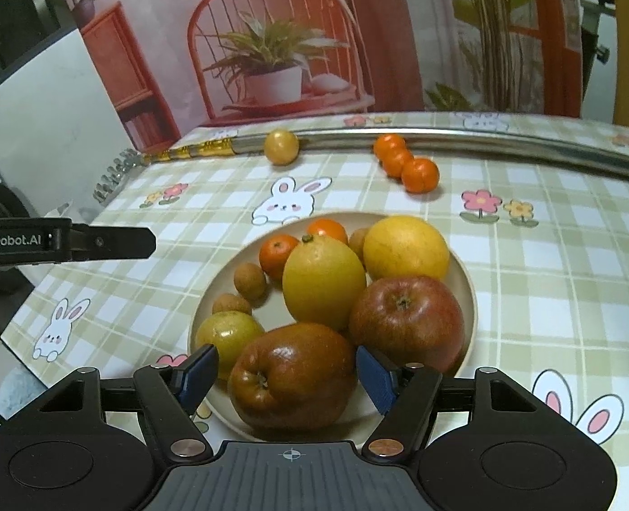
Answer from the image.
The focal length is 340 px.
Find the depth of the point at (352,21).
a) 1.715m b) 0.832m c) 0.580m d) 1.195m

c

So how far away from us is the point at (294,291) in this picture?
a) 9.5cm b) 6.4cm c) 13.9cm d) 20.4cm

d

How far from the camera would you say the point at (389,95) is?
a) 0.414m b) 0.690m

b

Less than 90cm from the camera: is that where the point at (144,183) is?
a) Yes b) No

a

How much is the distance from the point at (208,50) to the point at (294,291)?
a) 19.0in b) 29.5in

b

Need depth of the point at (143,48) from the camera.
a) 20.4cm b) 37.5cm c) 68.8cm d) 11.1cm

c

